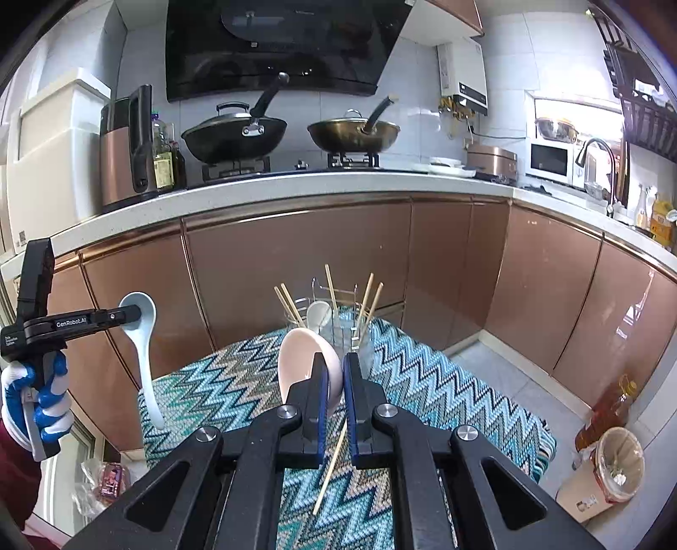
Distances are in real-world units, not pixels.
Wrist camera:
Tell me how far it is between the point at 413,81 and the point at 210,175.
1195 millimeters

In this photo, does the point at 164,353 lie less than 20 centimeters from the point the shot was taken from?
Nope

